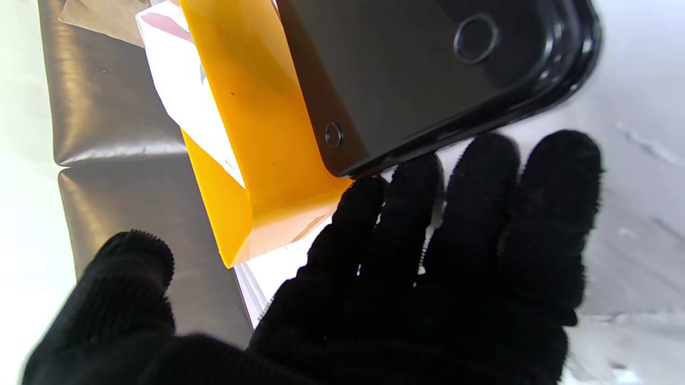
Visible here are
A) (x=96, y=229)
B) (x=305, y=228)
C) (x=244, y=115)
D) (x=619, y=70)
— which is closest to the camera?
(x=619, y=70)

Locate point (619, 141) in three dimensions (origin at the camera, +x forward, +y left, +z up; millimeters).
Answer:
(77, -75, 15)

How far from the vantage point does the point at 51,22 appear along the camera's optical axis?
1.515 feet

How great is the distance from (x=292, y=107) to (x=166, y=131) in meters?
0.43

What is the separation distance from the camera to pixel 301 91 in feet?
0.56

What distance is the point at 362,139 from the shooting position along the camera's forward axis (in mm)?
148

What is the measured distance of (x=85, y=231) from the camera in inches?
15.02

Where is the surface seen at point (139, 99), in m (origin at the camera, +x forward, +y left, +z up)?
(0.491, 0.339, 0.165)

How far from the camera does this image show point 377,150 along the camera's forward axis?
0.466 ft

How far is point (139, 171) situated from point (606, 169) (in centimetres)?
53.0

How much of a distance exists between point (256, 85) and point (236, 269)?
1.146 ft

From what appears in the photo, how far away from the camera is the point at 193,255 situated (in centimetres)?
44.1

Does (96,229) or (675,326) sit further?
(96,229)

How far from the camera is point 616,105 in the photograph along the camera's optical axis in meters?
0.07

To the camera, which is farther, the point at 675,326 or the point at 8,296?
the point at 8,296

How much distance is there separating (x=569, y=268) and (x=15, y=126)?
59.7cm

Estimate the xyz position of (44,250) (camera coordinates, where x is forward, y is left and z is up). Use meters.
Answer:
(0.356, 0.365, -0.066)

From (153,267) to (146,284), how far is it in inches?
0.55

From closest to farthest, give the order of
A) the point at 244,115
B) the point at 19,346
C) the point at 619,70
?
the point at 619,70 → the point at 244,115 → the point at 19,346

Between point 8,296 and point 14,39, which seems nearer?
point 8,296

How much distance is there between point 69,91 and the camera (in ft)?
1.44

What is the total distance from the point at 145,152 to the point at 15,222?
0.18 meters

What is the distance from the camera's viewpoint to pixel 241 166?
0.446 feet
